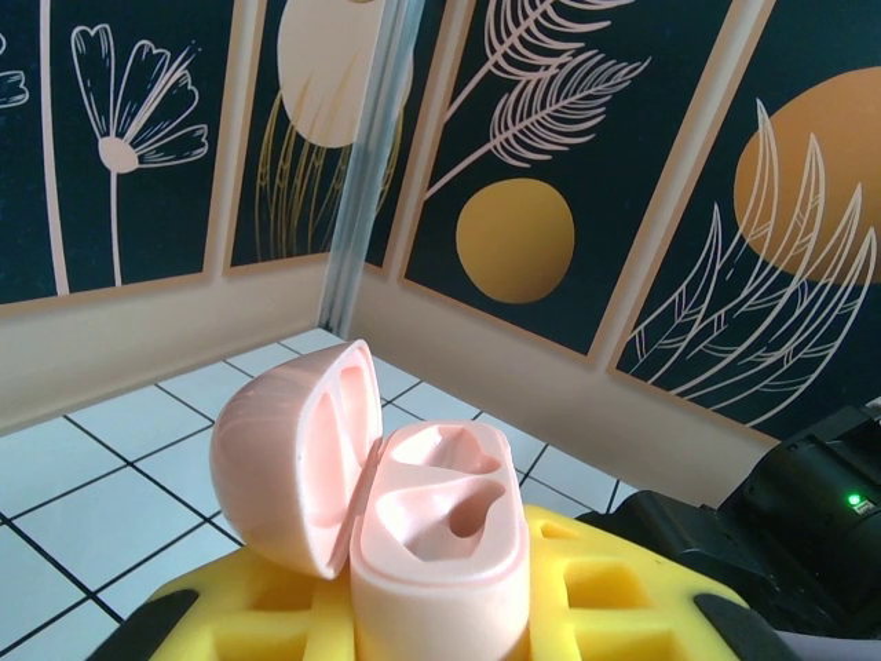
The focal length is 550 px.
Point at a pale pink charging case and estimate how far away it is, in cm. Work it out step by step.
Location: (420, 506)
Edge pixels: (263, 375), (519, 637)
Span in the image = √((519 - 263)² + (637 - 375)²) = 366 px
True span ≈ 4.5 cm
Distance from the camera = focal length · true span / span in the image = 550 · 4.5 / 366 = 6.8 cm
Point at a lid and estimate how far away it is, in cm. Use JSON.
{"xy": [298, 434], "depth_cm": 6.1}
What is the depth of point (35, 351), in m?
0.514
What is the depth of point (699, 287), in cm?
68.3
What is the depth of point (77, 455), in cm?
48.9
